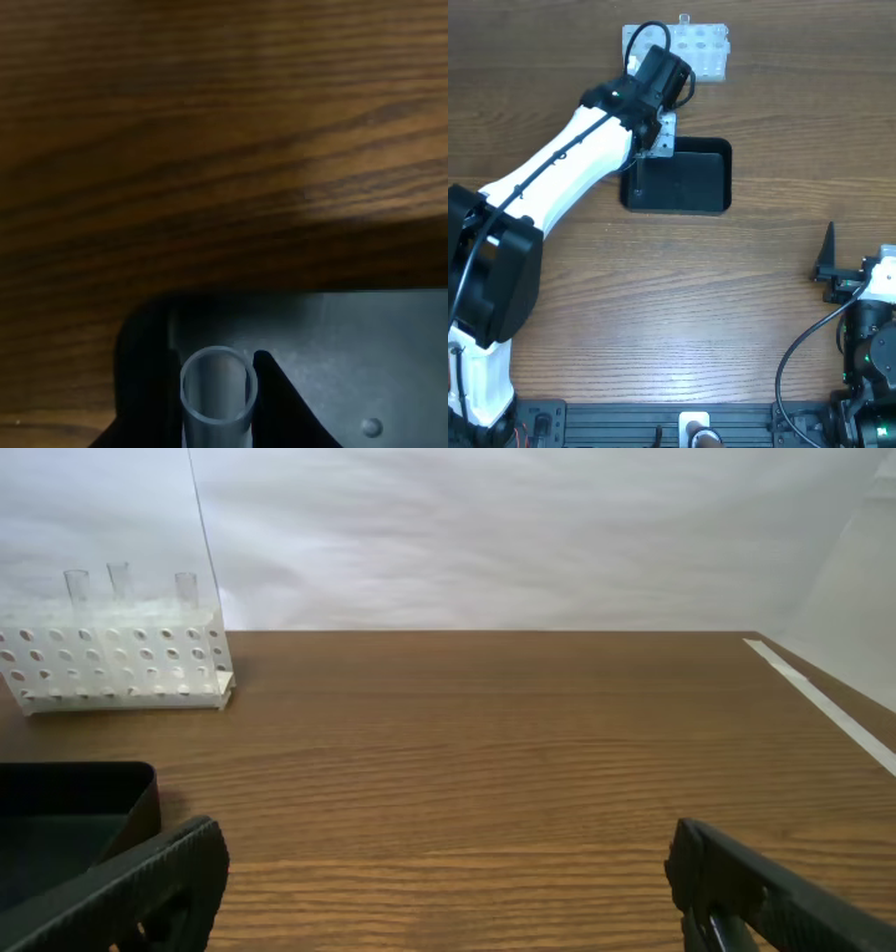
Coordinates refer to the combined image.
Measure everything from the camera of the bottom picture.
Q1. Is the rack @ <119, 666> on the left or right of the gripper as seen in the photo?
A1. Pretty sure it's left.

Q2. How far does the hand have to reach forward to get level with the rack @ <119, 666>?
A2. 27.9 centimetres more.

